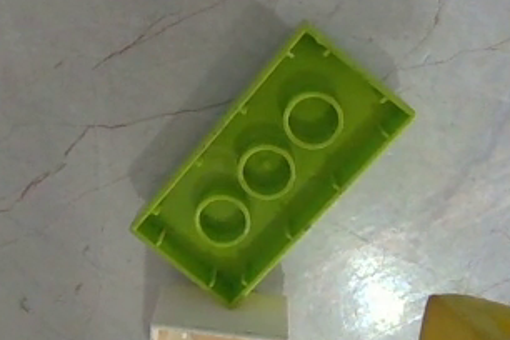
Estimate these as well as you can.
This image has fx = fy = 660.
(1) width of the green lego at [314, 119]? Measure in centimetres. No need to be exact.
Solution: Measured across, the green lego at [314, 119] comes to 3 cm.
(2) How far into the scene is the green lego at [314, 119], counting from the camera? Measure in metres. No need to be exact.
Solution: The green lego at [314, 119] appears at a camera distance of 0.15 m.
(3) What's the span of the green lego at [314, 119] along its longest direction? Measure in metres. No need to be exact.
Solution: Judging from the image, the green lego at [314, 119] is about 0.06 m long.
